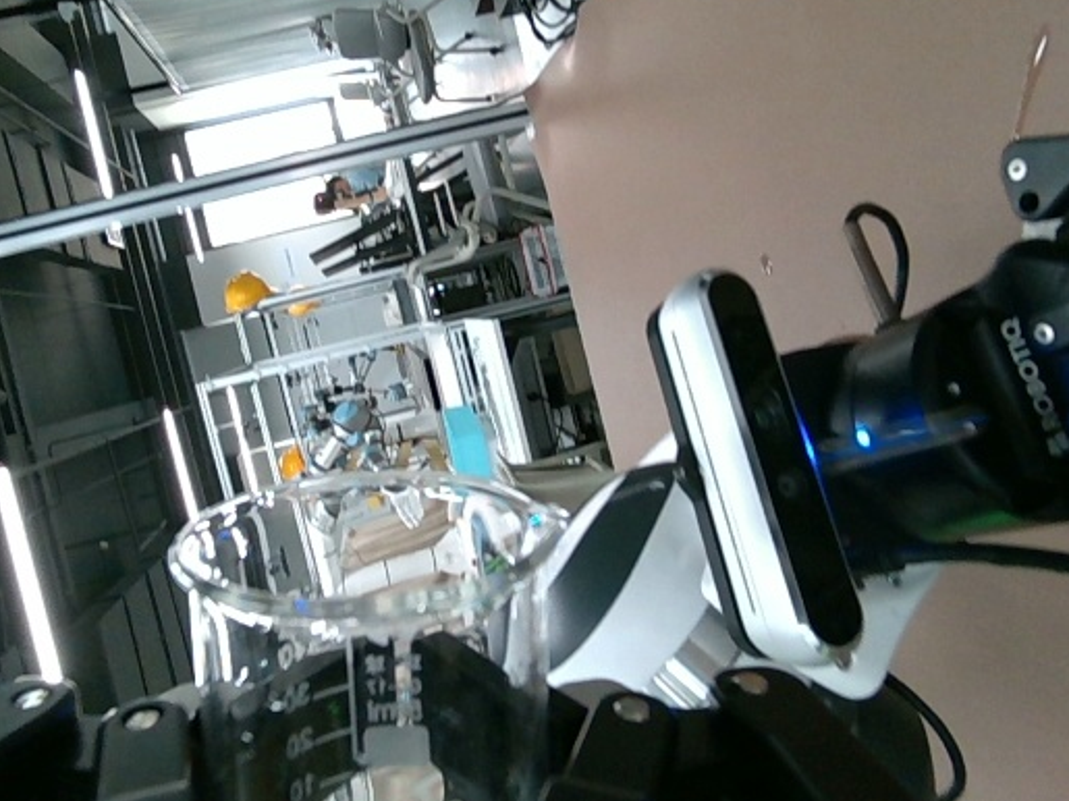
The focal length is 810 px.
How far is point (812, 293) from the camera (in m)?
0.606
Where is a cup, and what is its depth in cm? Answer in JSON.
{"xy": [370, 646], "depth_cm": 9.4}
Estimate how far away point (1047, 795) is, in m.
0.490
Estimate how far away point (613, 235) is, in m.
1.035
